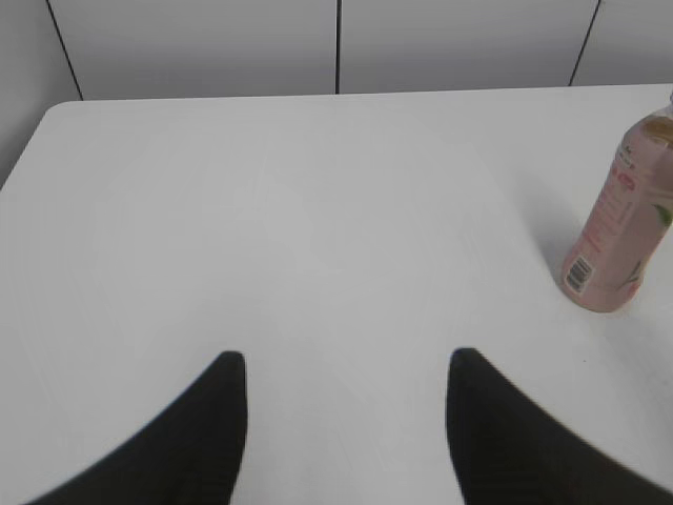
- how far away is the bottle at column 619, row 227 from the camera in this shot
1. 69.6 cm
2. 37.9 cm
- 2.
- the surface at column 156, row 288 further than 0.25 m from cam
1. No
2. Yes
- 2.
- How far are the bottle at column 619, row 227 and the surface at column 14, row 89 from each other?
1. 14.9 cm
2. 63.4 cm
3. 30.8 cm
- 2.
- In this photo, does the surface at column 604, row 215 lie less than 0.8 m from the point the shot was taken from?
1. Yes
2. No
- 1.
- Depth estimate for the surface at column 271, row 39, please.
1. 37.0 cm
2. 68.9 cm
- 2.
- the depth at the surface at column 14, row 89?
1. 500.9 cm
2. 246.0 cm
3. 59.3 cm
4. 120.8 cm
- 3.
